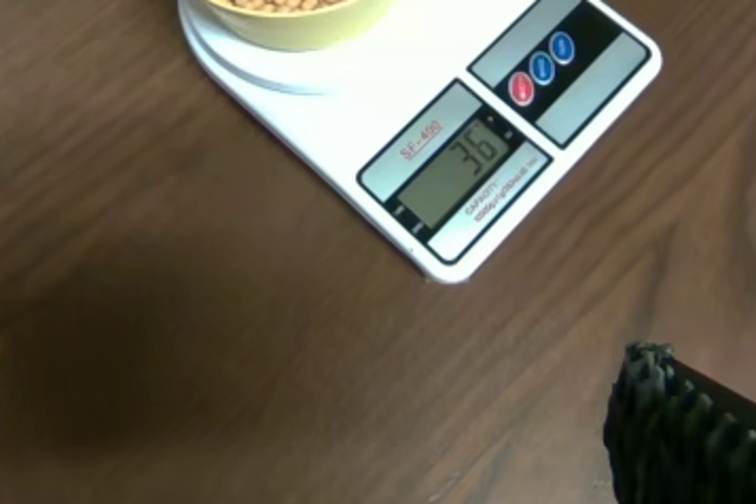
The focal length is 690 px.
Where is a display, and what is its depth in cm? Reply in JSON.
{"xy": [473, 153], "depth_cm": 29.6}
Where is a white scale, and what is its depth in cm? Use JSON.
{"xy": [441, 115], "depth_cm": 30.3}
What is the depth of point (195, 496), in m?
0.265
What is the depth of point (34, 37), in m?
0.375
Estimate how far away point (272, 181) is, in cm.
32.1
